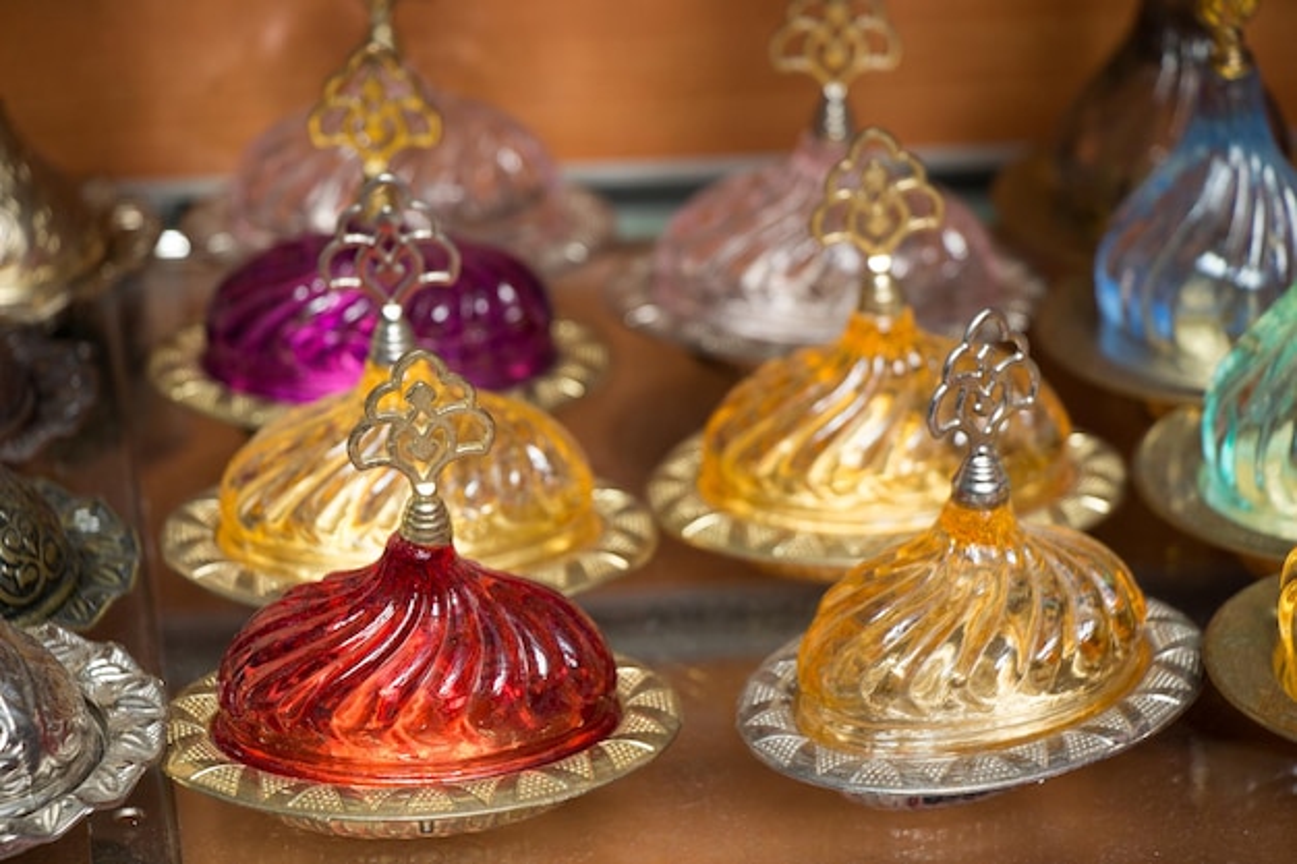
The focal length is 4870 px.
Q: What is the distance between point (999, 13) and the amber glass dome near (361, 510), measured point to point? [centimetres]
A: 36.2
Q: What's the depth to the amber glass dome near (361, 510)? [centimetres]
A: 113.9
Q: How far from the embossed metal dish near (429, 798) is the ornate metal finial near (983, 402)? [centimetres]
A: 14.7
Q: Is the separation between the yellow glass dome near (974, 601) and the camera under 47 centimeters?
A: No
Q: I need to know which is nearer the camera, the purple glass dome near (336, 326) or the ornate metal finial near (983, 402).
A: ornate metal finial
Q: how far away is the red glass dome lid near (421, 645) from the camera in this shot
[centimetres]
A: 104.9
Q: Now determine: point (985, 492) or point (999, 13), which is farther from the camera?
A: point (999, 13)
